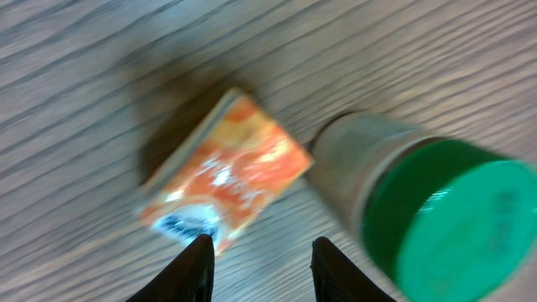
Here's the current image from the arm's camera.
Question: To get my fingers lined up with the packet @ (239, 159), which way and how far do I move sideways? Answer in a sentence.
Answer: Centering the tool tip on the packet @ (239, 159) calls for a sideways translation of 12 mm left.

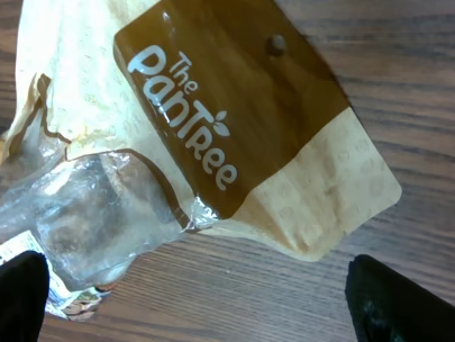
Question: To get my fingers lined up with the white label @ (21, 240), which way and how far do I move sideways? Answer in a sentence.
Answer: Centering the tool tip on the white label @ (21, 240) calls for a sideways translation of 82 mm left.

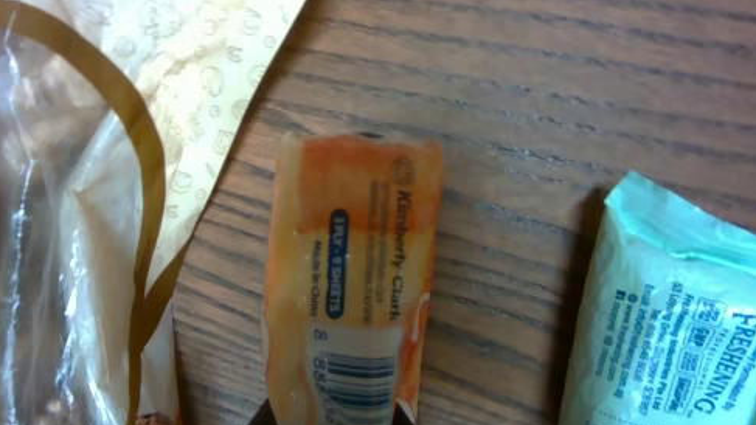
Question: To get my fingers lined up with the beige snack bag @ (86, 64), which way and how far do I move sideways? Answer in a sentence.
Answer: Centering the tool tip on the beige snack bag @ (86, 64) calls for a sideways translation of 48 mm left.

